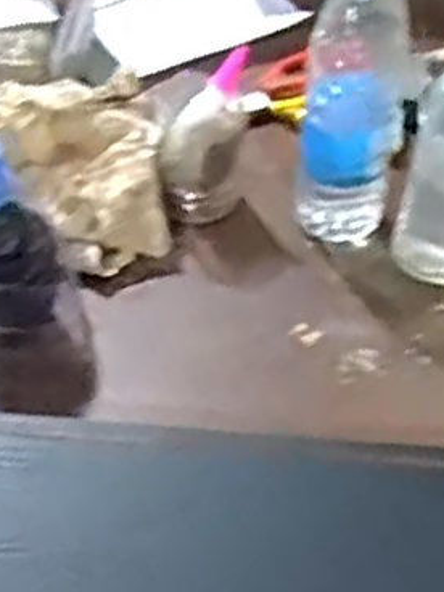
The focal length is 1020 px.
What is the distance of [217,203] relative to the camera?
0.75 m

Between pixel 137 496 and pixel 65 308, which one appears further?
pixel 65 308

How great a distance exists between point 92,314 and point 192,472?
254 millimetres

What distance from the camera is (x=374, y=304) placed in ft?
2.31

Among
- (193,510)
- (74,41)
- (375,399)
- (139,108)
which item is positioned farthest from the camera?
(74,41)

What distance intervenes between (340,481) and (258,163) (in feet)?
1.27

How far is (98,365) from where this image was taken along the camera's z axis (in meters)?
0.68

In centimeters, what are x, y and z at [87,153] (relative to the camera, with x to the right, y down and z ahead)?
(-9.4, -9.8, 71.7)

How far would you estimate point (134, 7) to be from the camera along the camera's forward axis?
3.094 feet

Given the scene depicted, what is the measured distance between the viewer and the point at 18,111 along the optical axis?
2.348 feet

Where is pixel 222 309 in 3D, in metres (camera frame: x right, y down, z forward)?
(0.000, 0.010, 0.701)

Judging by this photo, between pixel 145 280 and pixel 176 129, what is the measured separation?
0.11 m

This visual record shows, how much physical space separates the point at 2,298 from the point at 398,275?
276mm

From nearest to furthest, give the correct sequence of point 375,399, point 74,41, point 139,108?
point 375,399
point 139,108
point 74,41

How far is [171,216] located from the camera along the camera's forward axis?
75.3cm

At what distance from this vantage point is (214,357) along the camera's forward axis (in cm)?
68.6

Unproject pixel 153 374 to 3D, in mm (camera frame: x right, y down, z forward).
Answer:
(-46, 52, 679)

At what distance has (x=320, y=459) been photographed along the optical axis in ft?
1.56

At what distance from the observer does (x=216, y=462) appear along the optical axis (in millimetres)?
473

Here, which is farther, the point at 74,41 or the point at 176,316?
the point at 74,41

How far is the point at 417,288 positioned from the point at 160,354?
18.7 cm

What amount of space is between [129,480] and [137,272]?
278mm

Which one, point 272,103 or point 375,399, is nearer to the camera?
point 375,399
